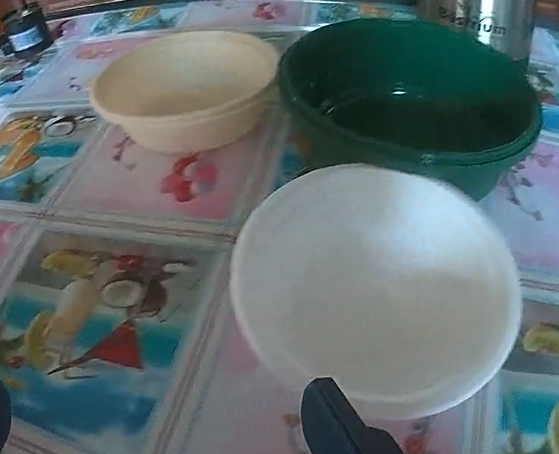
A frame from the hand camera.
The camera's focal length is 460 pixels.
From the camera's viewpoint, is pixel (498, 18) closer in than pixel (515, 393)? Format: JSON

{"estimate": false}

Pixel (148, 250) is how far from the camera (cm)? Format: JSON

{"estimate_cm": 26.7}

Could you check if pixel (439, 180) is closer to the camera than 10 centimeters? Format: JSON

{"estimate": false}

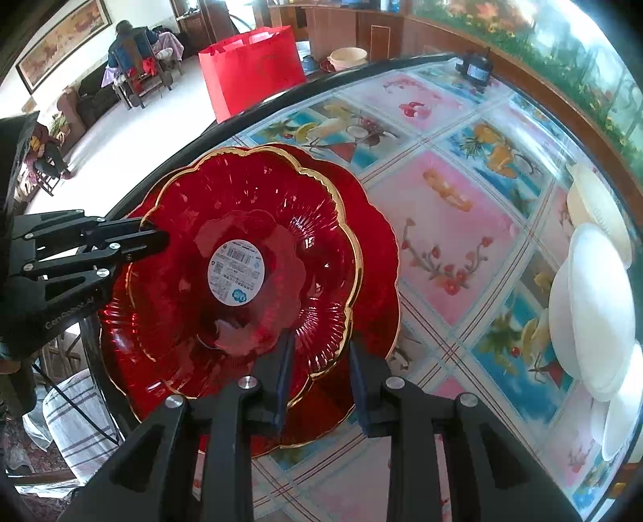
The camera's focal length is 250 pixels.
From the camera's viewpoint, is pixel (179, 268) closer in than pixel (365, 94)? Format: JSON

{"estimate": true}

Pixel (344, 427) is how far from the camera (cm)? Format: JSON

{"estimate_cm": 13.4}

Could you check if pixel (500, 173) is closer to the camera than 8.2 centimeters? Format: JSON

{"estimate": false}

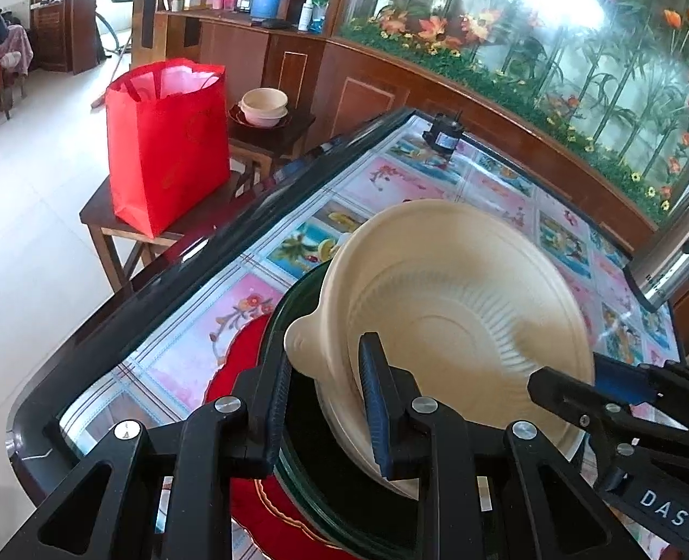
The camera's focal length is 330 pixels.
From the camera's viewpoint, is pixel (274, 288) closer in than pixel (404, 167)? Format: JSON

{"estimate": true}

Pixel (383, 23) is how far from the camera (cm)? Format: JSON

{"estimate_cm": 106.4}

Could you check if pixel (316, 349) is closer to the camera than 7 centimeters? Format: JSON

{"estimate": false}

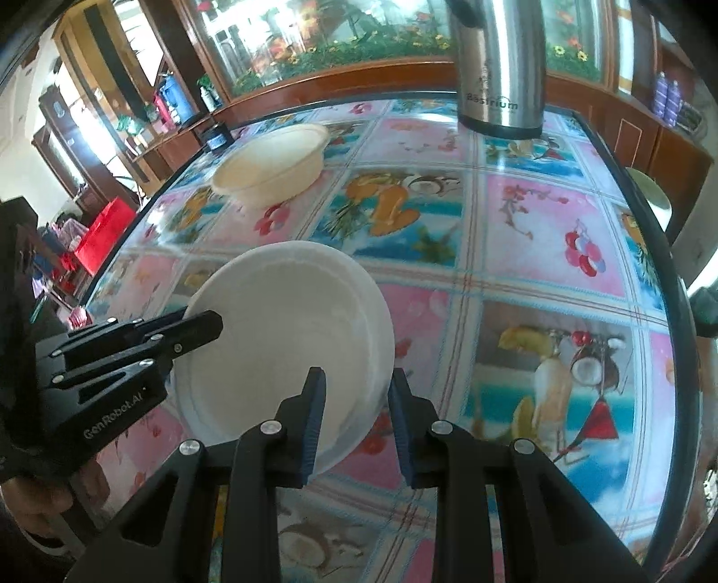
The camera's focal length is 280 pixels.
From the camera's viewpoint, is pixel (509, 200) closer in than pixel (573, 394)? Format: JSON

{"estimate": false}

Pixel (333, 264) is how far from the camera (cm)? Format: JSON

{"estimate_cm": 13.7}

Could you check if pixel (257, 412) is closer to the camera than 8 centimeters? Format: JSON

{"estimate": false}

